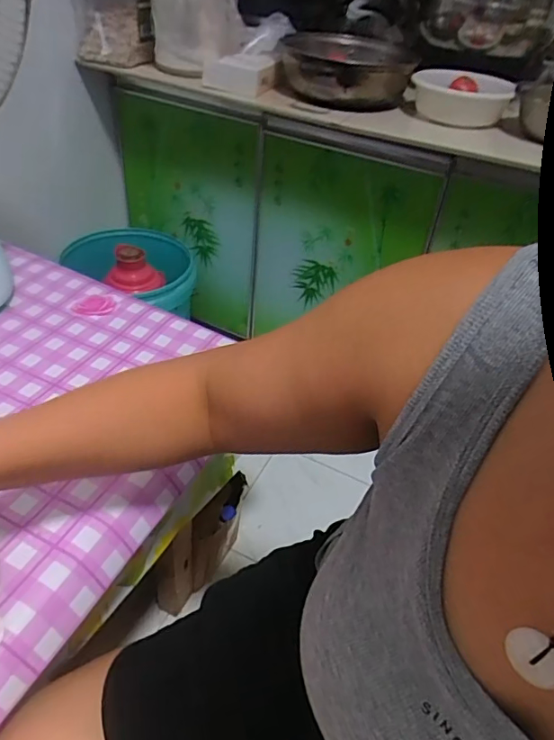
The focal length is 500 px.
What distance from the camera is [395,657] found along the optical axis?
281 millimetres

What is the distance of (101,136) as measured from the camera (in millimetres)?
1242

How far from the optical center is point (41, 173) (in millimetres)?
1183

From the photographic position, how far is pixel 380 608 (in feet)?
0.98

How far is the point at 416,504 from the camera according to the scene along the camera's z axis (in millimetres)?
276

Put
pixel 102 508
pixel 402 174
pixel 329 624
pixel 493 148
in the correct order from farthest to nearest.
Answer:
pixel 402 174
pixel 493 148
pixel 102 508
pixel 329 624

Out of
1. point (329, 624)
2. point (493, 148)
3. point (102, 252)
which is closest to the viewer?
point (329, 624)

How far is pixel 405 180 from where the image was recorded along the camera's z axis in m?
1.02

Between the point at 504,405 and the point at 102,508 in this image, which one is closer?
the point at 504,405

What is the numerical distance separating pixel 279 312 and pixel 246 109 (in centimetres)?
48.5

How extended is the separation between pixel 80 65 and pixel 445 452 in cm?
118.6

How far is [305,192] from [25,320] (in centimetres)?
65.8

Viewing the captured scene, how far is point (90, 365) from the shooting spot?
0.65 metres

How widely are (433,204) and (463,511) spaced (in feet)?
2.99

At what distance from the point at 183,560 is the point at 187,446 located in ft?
1.65

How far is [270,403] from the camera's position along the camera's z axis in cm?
37.1

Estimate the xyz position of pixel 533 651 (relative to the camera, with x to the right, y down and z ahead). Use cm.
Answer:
(10.9, 12.0, 21.3)

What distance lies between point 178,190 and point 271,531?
33.79 inches

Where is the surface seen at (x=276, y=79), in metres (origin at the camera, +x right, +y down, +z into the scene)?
(-0.001, -0.583, 1.007)

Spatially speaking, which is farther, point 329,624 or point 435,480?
point 329,624

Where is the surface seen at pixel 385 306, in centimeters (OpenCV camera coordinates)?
(6.2, -3.6, 28.7)

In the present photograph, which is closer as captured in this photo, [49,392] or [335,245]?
[49,392]

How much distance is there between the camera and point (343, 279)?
1.19 metres
